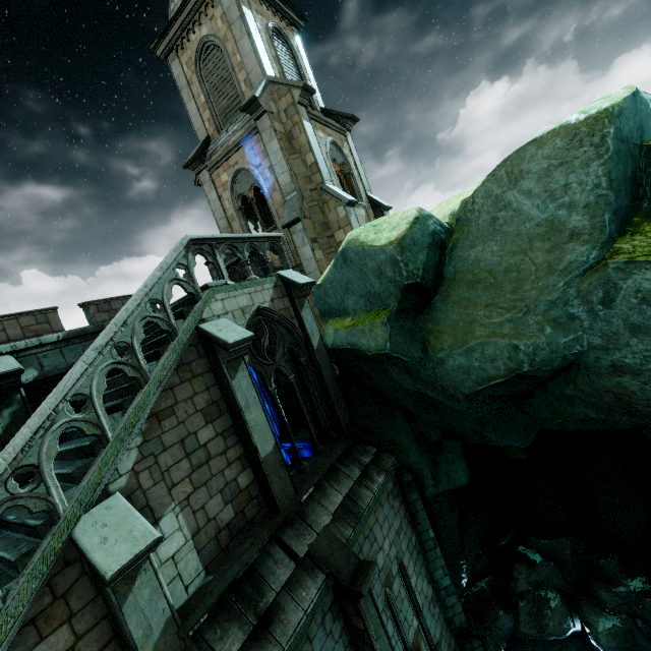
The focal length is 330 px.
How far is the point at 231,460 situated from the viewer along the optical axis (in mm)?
7043

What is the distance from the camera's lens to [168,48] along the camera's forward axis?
51.0 feet

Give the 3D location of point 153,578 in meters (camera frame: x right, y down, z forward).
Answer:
(-2.64, 3.88, 4.99)

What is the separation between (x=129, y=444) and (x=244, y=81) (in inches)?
598

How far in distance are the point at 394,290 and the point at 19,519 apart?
690 centimetres

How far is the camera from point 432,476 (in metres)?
10.2

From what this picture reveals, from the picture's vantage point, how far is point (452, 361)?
16.8ft

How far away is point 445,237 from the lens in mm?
5105

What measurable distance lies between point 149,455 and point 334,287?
4749 millimetres

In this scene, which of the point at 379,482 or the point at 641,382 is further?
the point at 379,482

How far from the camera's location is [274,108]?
13391 millimetres

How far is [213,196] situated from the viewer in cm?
1552

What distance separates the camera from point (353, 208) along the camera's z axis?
13.6 metres

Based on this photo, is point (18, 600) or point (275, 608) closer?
point (18, 600)

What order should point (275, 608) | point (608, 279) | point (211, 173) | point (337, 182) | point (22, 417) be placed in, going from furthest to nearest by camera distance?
point (211, 173), point (337, 182), point (22, 417), point (275, 608), point (608, 279)

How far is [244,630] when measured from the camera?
550 centimetres

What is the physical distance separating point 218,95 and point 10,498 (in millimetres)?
16827

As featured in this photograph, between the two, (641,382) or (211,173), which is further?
(211,173)

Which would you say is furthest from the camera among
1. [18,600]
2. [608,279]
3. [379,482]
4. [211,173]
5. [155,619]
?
[211,173]

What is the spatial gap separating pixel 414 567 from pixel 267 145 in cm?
1586

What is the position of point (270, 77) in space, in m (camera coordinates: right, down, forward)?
(-2.26, -10.09, 13.27)

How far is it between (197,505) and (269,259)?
636 centimetres

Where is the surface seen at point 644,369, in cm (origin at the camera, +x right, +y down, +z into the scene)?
(338, 47, 345)
